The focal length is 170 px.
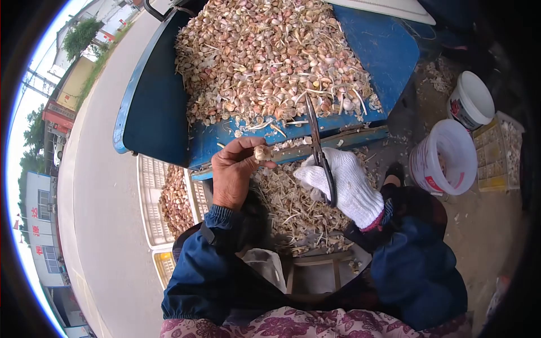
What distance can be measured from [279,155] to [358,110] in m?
0.24

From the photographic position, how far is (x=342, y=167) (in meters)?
0.23

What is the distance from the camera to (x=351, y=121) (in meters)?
0.39

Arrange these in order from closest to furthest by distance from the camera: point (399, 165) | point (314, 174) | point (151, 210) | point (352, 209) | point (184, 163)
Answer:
point (352, 209) < point (314, 174) < point (184, 163) < point (399, 165) < point (151, 210)

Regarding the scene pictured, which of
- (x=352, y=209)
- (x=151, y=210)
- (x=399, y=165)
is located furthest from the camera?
(x=151, y=210)

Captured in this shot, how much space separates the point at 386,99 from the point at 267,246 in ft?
2.44

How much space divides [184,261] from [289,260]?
1.748 ft

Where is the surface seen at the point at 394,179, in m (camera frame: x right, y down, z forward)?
(0.525, 0.028, 0.602)

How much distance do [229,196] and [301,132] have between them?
26.1cm

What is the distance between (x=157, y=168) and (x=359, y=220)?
102.9cm

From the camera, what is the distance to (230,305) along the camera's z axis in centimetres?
26.7

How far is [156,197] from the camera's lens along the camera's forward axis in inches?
30.84

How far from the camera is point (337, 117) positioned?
400 millimetres

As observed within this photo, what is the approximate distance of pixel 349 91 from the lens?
0.39 metres

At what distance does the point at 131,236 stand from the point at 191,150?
1.22 metres

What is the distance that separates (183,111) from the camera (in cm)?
54.8

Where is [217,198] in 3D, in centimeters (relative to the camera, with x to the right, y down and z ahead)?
(-8.3, 4.0, 25.6)

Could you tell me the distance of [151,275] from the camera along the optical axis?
0.95m

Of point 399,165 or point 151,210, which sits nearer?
point 399,165

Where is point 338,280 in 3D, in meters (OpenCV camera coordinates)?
(0.268, 0.425, 0.550)

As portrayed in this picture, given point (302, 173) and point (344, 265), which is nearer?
point (302, 173)

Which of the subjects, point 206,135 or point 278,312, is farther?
point 206,135

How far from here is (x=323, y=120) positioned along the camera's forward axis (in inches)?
16.16
